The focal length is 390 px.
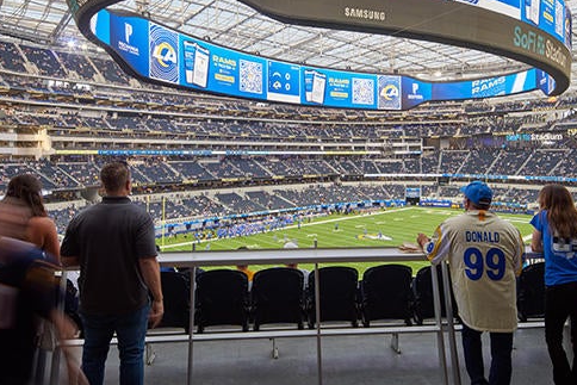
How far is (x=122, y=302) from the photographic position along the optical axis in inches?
94.5

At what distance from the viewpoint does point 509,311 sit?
8.50ft

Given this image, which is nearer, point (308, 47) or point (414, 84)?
point (414, 84)

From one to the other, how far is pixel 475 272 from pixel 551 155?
53.1 metres

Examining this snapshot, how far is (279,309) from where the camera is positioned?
3668 millimetres

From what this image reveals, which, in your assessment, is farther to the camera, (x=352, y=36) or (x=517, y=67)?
(x=517, y=67)

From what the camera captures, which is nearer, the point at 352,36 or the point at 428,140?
the point at 352,36

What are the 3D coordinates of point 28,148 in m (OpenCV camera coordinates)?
(-22.70, -3.97, 34.31)

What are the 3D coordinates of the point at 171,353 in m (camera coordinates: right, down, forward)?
(-1.11, 1.51, 3.87)

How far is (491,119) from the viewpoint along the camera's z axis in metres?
54.3

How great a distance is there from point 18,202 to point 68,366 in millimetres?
996

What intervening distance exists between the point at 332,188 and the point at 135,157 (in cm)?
2340

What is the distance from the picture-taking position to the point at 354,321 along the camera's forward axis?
12.1 ft

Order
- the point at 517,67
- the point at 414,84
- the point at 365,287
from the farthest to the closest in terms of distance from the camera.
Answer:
the point at 517,67, the point at 414,84, the point at 365,287

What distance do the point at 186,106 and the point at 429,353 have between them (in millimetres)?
45127

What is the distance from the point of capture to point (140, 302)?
2461mm

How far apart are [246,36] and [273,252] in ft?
76.5

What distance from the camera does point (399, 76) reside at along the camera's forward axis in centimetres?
785

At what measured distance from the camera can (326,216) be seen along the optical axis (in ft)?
132

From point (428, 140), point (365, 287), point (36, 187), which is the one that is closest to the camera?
point (36, 187)

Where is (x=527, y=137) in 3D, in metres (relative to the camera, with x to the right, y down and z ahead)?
(31.19, -7.24, 49.38)

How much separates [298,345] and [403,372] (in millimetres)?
1038

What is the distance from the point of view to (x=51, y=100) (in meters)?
38.2
